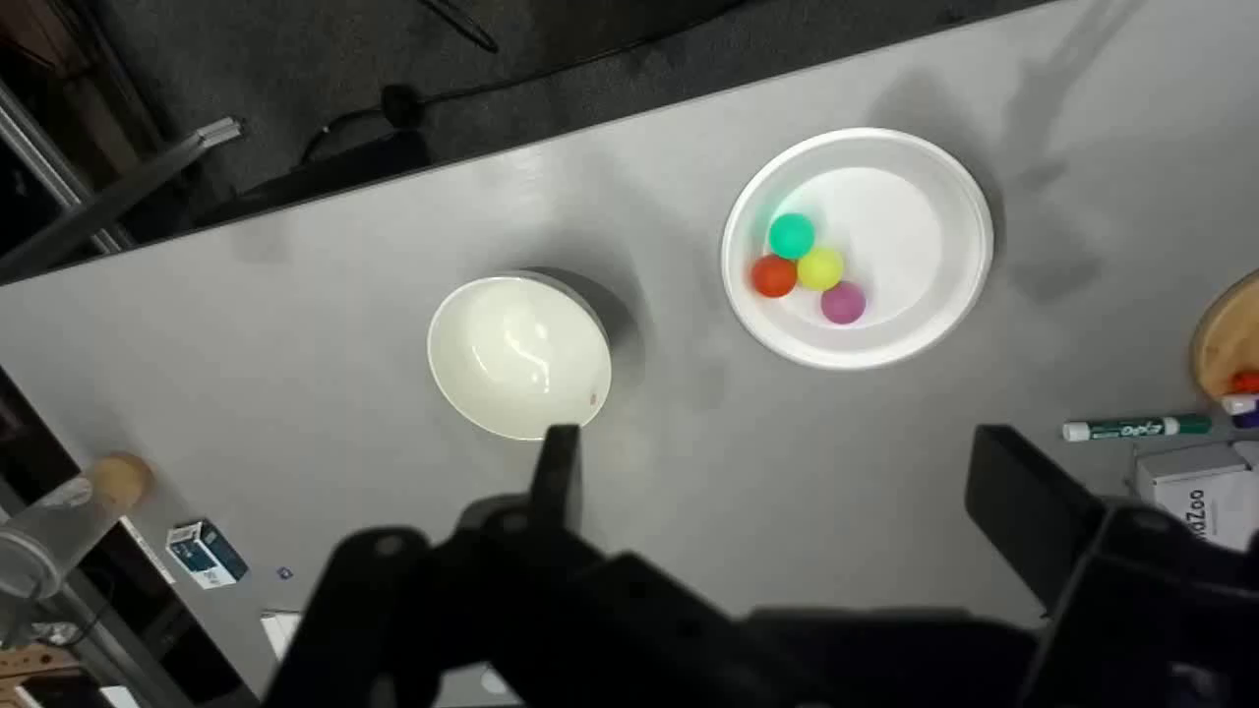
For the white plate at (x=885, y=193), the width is 223 mm.
